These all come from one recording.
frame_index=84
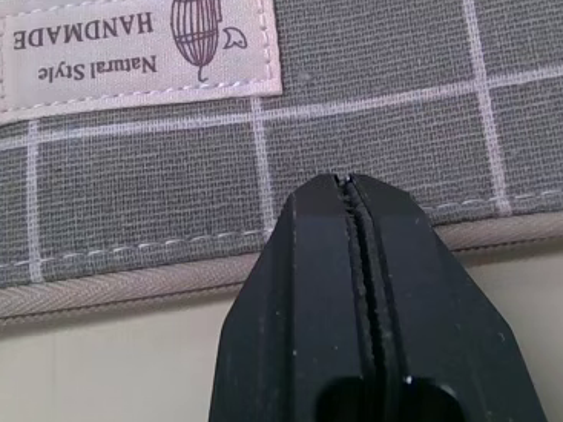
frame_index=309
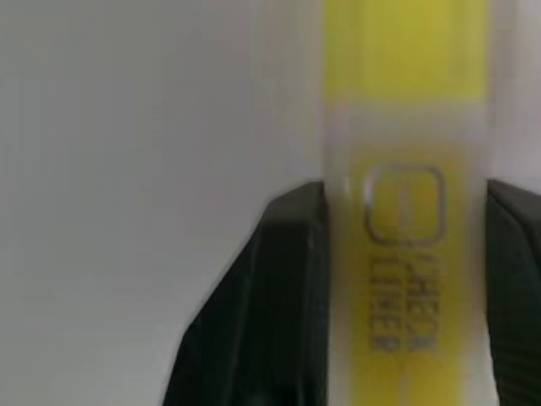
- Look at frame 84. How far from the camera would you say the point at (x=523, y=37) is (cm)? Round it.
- Roughly 10 cm
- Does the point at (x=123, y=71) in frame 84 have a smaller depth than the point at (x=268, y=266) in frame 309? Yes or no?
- No
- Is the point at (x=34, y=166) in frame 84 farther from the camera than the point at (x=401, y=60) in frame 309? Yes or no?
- Yes
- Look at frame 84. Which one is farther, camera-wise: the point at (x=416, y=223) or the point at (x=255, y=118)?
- The point at (x=255, y=118)
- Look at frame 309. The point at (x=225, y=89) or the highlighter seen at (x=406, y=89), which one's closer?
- The highlighter seen at (x=406, y=89)
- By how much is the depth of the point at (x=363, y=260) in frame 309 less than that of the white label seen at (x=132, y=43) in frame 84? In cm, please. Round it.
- 2 cm
